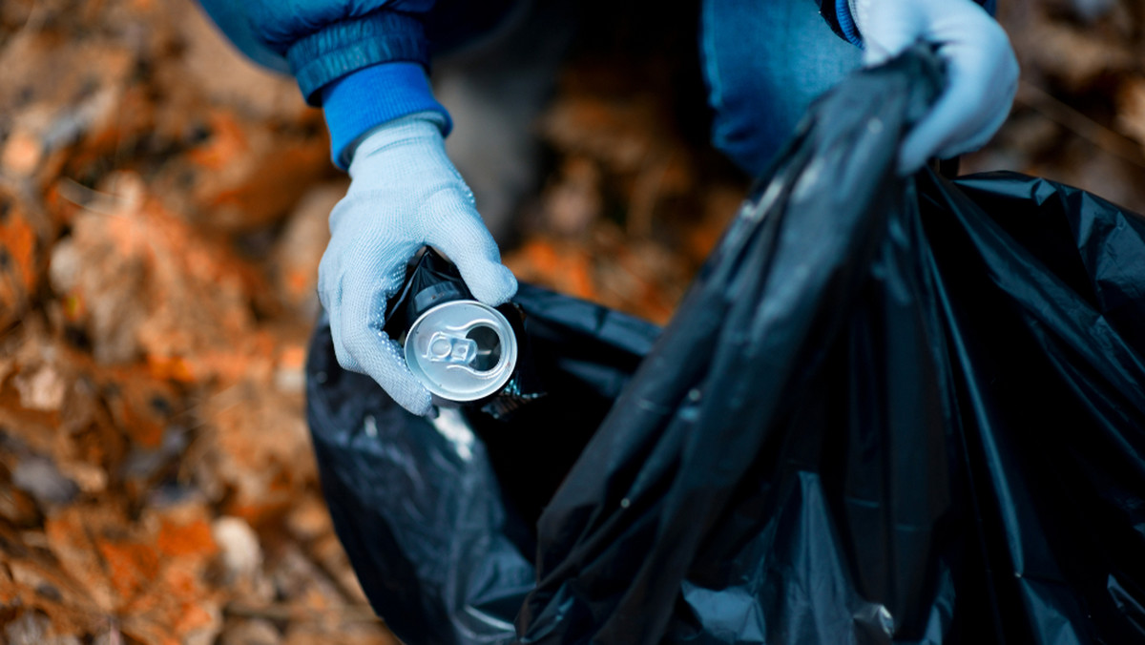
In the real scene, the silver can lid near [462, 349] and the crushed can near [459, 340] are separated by 0.5 centimeters, point to point.
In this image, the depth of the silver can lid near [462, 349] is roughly 37.5 centimeters.
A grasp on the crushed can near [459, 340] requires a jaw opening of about 5.8 centimeters.
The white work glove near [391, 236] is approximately 9.7 centimeters in width.
